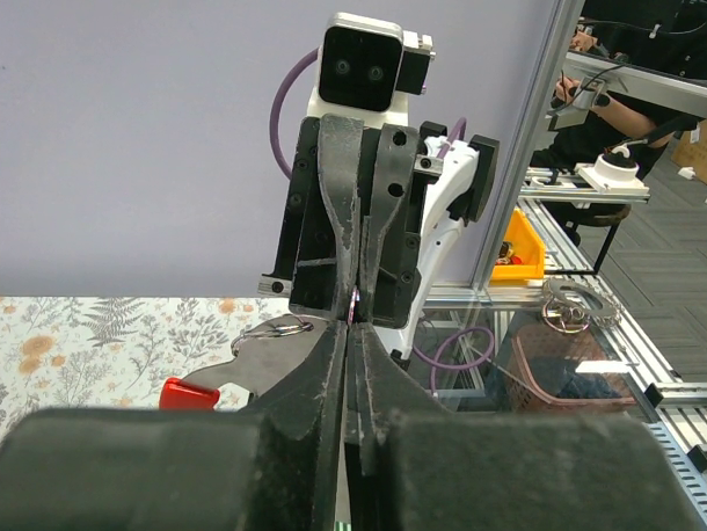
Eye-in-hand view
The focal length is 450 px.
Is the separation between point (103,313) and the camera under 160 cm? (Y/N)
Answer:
Y
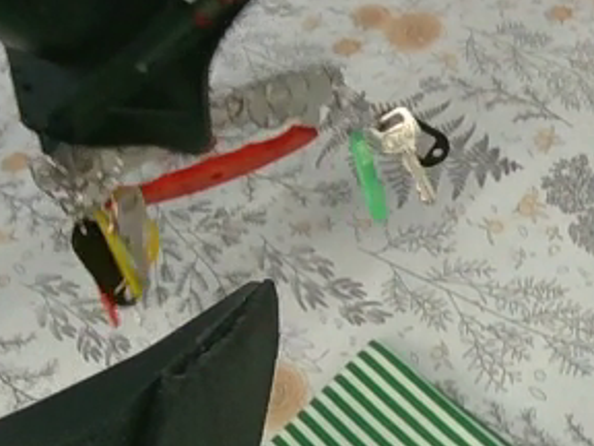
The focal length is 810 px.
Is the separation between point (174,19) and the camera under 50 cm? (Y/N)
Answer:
Y
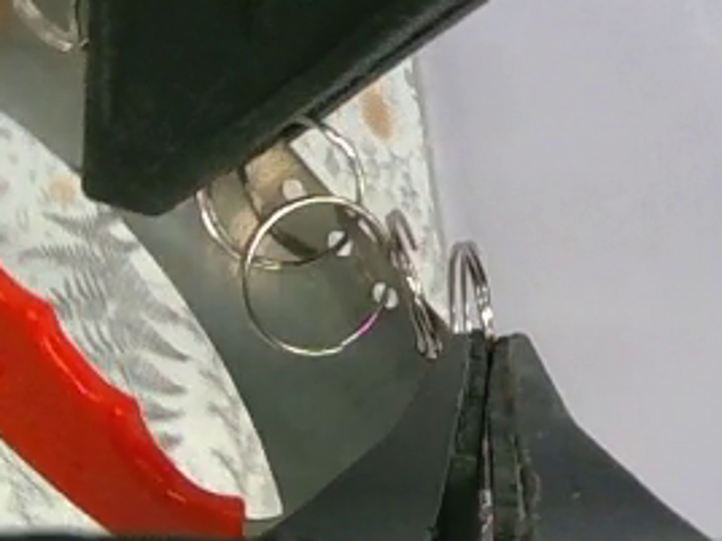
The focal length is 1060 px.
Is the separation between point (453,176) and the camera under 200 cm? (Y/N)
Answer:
Y
